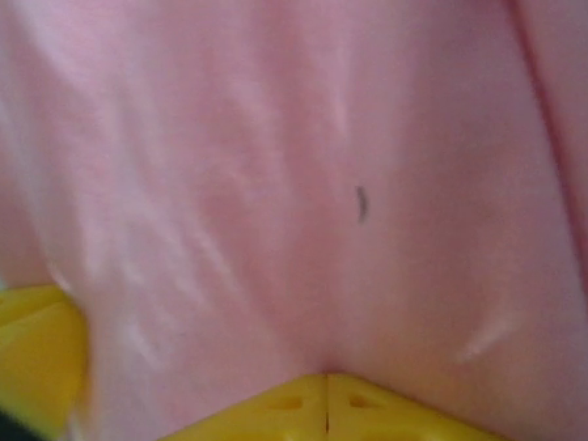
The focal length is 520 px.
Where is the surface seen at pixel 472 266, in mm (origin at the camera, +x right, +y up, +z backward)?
(25, -6, -71)

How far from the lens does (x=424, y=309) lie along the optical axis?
0.077m

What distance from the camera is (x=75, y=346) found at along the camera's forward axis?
165 mm

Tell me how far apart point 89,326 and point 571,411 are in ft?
0.461

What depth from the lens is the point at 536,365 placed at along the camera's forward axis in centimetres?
6.8

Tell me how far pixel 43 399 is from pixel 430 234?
0.446 feet

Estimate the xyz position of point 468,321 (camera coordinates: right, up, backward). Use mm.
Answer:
(25, -15, -74)

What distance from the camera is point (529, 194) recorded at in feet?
0.217

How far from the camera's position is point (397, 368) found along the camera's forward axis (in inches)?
3.32

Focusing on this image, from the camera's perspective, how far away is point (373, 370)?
0.089 m

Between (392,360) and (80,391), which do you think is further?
(80,391)

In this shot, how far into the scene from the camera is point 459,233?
7.1 cm

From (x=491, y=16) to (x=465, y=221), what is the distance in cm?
2.7

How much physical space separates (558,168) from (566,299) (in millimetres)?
17

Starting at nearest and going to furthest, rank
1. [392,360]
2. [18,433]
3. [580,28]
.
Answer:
[580,28] < [392,360] < [18,433]

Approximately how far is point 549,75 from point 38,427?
0.537 ft

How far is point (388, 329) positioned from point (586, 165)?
3.9 cm

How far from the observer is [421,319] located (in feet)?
0.257

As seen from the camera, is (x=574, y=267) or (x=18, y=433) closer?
(x=574, y=267)

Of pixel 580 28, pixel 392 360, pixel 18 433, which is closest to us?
pixel 580 28

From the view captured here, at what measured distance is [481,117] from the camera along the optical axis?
0.066 meters

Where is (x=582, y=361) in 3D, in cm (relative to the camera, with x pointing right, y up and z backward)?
(3.7, -1.8, -6.5)
